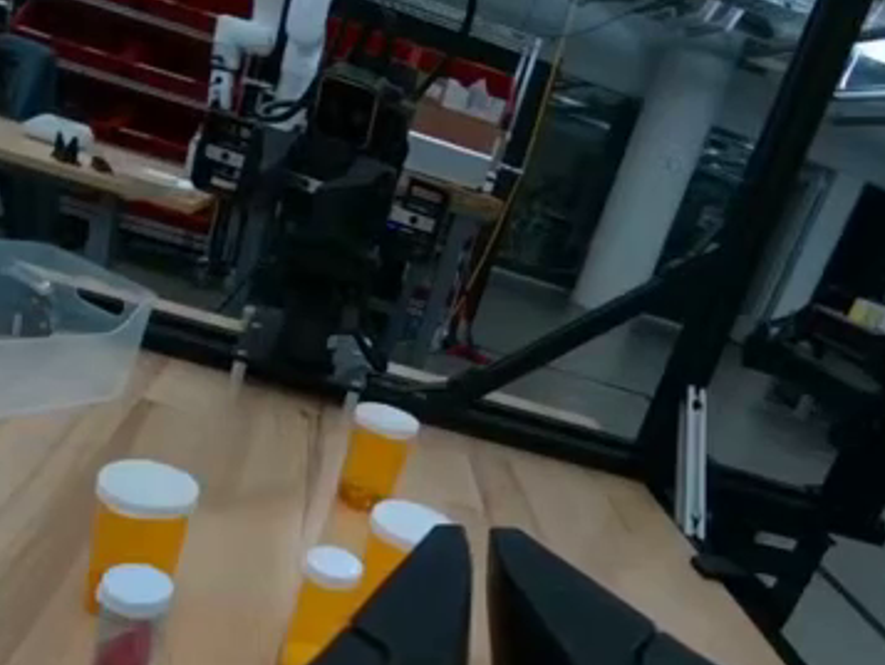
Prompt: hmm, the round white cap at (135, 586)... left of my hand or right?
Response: left

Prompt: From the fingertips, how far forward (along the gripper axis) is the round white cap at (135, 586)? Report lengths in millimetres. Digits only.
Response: 167

